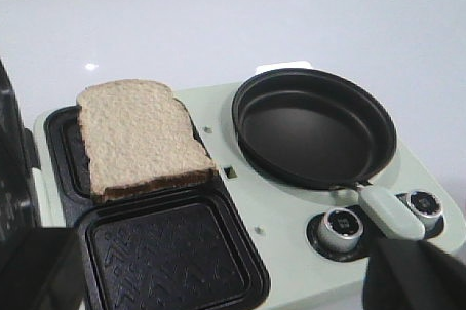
Q1. Is the slice too wide relative to a 200 millimeters gripper opening? Yes or no?
A1. no

Q2. Determine whether the slice must move left or right to become horizontally centred in the image.
A2. right

